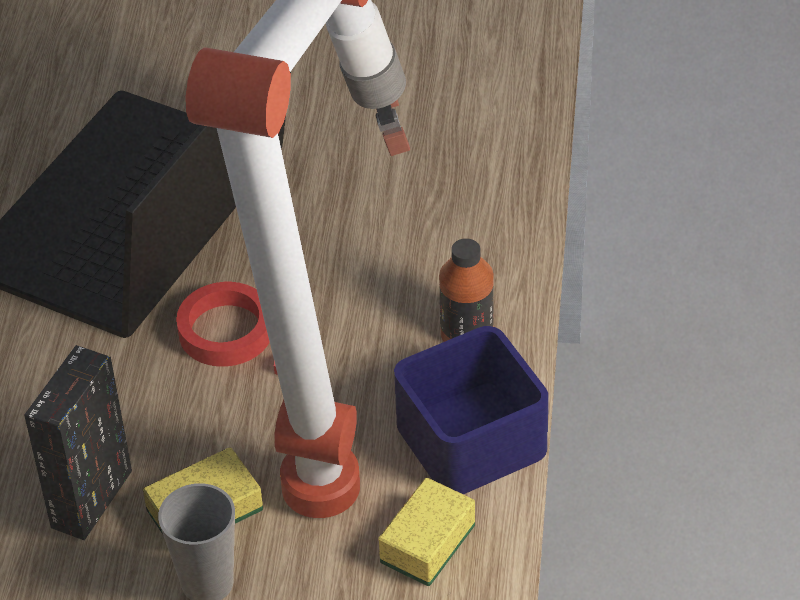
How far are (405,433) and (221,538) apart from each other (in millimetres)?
279

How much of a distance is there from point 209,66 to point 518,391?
68.8 cm

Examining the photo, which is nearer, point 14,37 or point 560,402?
point 14,37

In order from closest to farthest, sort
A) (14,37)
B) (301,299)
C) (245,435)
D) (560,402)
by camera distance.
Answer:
1. (301,299)
2. (245,435)
3. (14,37)
4. (560,402)

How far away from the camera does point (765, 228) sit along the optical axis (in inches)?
150.14

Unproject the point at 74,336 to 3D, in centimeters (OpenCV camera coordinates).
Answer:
(-35.4, 4.0, 243.7)

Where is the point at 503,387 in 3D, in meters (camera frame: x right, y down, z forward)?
(0.108, 0.092, 2.347)

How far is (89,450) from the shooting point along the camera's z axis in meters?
2.194

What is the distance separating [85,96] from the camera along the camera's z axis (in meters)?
2.705

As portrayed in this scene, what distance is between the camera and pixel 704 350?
3629 millimetres

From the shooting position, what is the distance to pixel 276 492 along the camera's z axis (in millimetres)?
2282

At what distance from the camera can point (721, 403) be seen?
11.650 ft

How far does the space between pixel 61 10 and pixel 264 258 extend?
1005 mm

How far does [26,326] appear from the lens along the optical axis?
2450 mm

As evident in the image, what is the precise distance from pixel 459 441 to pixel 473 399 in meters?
0.149

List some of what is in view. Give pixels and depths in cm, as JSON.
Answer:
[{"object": "bin", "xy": [471, 409], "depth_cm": 234.6}, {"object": "cup", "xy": [200, 539], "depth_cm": 219.8}]

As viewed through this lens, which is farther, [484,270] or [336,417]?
[484,270]

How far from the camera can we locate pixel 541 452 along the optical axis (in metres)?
2.292
